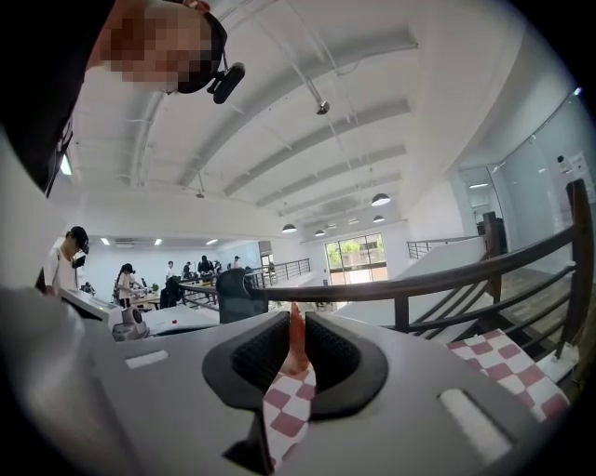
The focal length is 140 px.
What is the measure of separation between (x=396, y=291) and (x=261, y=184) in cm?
452.3

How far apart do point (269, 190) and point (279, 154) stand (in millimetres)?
1655

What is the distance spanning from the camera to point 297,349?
0.315ft

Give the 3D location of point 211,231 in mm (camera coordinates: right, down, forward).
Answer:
(-2660, -297, 3935)

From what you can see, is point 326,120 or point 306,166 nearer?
point 326,120

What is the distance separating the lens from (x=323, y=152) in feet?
10.50

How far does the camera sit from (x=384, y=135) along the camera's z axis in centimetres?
261.6

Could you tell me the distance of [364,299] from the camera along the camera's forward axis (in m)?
0.56

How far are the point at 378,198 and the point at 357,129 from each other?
173.2 centimetres

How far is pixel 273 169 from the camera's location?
3.62 m

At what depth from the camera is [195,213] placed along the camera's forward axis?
3563 mm

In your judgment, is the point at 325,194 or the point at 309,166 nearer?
the point at 309,166

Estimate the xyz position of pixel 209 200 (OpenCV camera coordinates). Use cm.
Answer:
(-279.5, -131.1, 394.2)

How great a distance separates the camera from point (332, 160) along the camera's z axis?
11.795ft

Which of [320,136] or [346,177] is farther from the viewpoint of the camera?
[346,177]

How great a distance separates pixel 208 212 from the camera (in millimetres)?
3884

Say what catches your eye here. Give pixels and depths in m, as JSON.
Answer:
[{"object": "orange-pink shrimp", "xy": [294, 342], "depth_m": 0.097}]

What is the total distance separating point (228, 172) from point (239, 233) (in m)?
2.08
